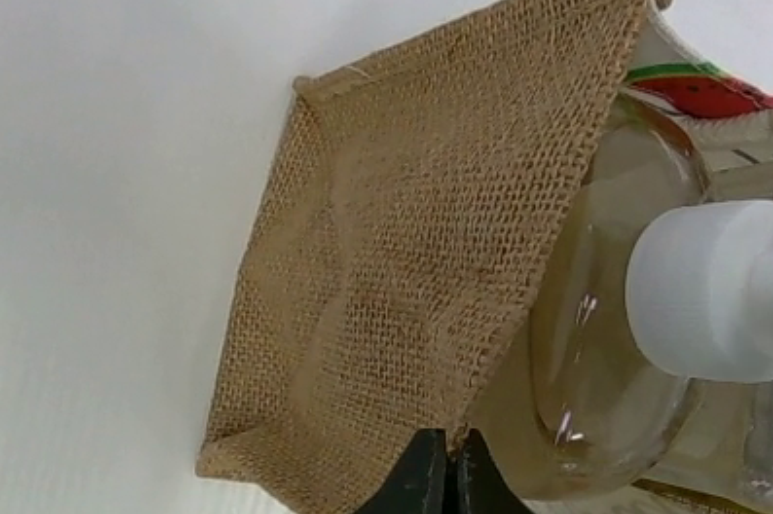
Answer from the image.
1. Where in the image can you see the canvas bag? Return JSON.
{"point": [415, 256]}
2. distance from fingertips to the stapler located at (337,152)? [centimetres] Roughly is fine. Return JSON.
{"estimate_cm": null}
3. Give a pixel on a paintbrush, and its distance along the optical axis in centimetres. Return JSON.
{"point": null, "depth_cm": null}
